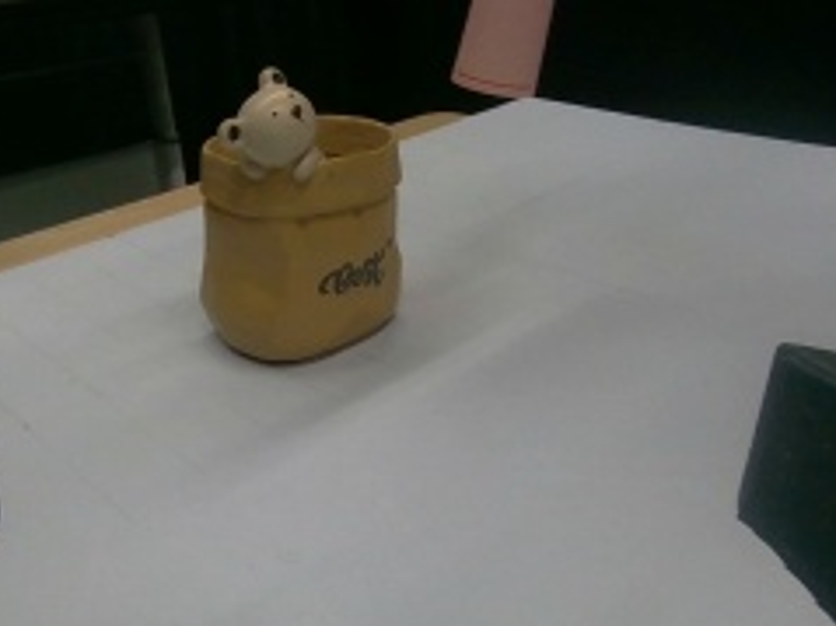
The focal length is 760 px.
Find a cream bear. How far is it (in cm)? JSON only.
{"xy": [267, 131], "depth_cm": 24.9}
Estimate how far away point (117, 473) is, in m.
0.25
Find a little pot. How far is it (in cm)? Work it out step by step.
Location: (302, 236)
Edges: (300, 96), (300, 358)
Size in pixels = 358 - 96 = 262 px
Physical size ≈ 9.5 cm
Depth = focal length * physical size / size in pixels = 760 * 9.5 / 262 = 27.6 cm
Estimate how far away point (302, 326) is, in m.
0.29
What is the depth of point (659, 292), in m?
0.34
